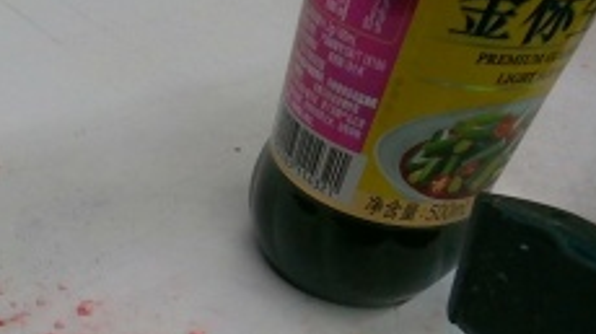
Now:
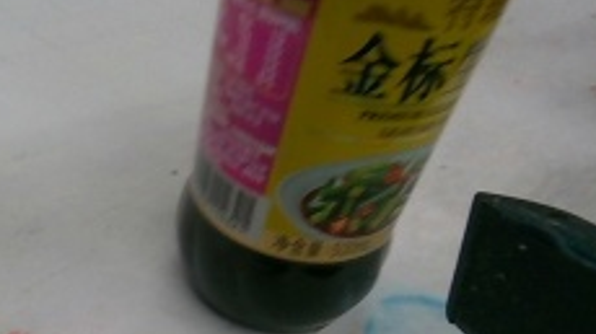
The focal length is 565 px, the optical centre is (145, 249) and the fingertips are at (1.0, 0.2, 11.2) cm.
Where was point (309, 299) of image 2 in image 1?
[397, 269]
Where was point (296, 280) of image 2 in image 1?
[384, 250]
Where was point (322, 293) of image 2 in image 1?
[411, 264]
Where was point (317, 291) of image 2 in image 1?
[405, 261]
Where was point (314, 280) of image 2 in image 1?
[404, 250]
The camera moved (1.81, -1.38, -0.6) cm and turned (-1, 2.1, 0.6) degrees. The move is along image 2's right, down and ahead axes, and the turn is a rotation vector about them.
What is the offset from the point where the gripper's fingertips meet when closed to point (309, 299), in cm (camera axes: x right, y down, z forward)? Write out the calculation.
Match in image 1: (397, 269)
Lens distortion: small
With the camera's turn undone = (397, 269) rotated by (1, -2.1, -0.6) degrees = (373, 256)
Shift in x = 373 − 309 = 64 px
Pixels from centre = 373 − 145 = 228 px
Depth = (focal length × move right − pixels from centre × move ahead) ÷ shift = (565 × 1.81 − 228 × (-0.6)) ÷ 64 = (1022.65 − (-136.8)) ÷ 64 = 1159.45 ÷ 64 = 18.1 cm
Right of the camera = (x − centre x) × depth ÷ focal length = (309 − 145) × 18.1 ÷ 565 = 5.3 cm
Down from the camera = (y − centre y) × depth ÷ focal length = (299 − 249) × 18.1 ÷ 565 = 1.6 cm
Offset = (right, down, depth) − fingertips = (5.3, 1.6, 18.1) − (1.0, 0.2, 11.2) = (4.3, 1.4, 6.9) cm
Is that point where the fingertips would close? no
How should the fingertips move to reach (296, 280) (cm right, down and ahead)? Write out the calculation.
Match in image 1: (384, 250)
Lens distortion: small
With the camera's turn undone = (384, 250) rotated by (1, -2.1, -0.6) degrees = (360, 238)
Shift in x = 360 − 296 = 64 px
Pixels from centre = 360 − 145 = 215 px
Depth = (focal length × move right − pixels from centre × move ahead) ÷ shift = (565 × 1.81 − 215 × (-0.6)) ÷ 64 = (1022.65 − (-129)) ÷ 64 = 1151.65 ÷ 64 = 18.0 cm
Right of the camera = (x − centre x) × depth ÷ focal length = (296 − 145) × 18.0 ÷ 565 = 4.8 cm
Down from the camera = (y − centre y) × depth ÷ focal length = (280 − 249) × 18.0 ÷ 565 = 1.0 cm
Offset = (right, down, depth) − fingertips = (4.8, 1.0, 18.0) − (1.0, 0.2, 11.2) = (3.8, 0.8, 6.8) cm
Is that point where the fingertips would close? no
